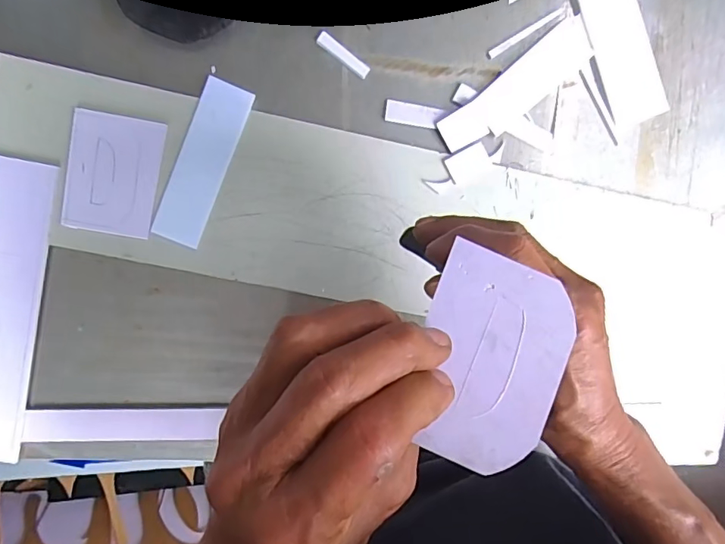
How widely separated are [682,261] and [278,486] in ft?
1.46

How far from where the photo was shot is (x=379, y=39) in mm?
402

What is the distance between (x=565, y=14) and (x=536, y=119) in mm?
87

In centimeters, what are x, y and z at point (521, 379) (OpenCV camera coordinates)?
(6.2, 4.2, 19.0)

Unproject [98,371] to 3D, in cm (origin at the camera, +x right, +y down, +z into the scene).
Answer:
(-22.3, 8.4, 41.4)

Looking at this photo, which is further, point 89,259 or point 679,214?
point 679,214

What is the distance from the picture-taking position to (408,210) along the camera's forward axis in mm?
411

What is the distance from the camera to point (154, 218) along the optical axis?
1.300 ft

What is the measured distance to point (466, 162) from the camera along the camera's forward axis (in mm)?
412

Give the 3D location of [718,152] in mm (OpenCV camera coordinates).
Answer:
(321, -108, 442)

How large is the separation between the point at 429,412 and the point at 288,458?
48 millimetres

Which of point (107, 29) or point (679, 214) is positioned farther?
point (679, 214)

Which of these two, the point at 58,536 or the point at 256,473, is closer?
the point at 256,473

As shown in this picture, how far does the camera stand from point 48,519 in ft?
3.52

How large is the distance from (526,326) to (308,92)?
0.29 m

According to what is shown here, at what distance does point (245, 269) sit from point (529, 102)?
27.8 centimetres

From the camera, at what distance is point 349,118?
0.40 metres

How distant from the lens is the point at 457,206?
416 mm

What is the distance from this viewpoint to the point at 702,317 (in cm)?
45.8

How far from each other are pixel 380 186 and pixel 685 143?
0.28 m

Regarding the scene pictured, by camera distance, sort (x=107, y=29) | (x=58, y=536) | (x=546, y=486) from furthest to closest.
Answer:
(x=58, y=536)
(x=107, y=29)
(x=546, y=486)

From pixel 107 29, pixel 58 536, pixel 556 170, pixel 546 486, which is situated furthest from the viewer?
pixel 58 536

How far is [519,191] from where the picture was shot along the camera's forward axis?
1.382 feet
